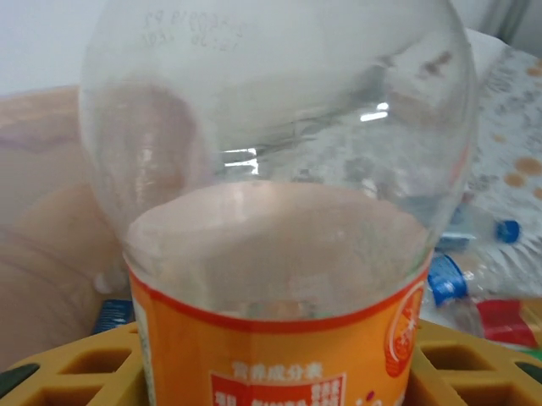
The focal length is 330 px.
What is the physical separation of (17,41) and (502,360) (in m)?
0.47

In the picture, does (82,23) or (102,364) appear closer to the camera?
(102,364)

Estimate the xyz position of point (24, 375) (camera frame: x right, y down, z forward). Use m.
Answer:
(-0.044, 0.032, 0.061)

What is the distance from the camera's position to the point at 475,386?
5.8 cm

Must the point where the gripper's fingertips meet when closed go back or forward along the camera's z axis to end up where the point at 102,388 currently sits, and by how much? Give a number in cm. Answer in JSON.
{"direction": "back", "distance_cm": 3.7}

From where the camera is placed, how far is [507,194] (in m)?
0.50

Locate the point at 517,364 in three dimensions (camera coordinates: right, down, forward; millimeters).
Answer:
(46, 30, 61)

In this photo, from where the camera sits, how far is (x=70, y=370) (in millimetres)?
64

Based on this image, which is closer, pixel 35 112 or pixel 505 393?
pixel 505 393

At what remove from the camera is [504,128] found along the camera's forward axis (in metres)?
0.57

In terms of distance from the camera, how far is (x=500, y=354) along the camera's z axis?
0.07 m

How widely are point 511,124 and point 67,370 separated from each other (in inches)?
28.12

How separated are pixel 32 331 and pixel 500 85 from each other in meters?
0.83

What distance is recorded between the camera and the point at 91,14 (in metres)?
0.37

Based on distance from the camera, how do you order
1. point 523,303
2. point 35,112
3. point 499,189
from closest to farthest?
point 35,112
point 523,303
point 499,189

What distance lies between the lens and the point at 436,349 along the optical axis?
70mm

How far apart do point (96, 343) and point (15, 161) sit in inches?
12.37

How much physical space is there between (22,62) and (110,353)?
424 mm

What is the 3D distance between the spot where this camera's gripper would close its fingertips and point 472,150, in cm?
58.2

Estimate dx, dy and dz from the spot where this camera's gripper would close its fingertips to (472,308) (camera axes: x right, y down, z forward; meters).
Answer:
(0.224, 0.081, 0.269)

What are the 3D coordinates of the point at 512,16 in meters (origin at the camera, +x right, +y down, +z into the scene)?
(0.528, -0.402, 0.712)

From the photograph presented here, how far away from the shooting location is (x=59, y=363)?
2.53 inches

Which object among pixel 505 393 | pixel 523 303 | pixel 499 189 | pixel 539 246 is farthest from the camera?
pixel 499 189

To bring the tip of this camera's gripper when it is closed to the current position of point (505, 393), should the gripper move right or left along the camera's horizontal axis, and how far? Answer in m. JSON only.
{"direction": "right", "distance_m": 0.040}

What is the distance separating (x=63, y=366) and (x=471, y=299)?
1.370 ft

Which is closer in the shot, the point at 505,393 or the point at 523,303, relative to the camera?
the point at 505,393

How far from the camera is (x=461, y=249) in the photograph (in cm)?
42.4
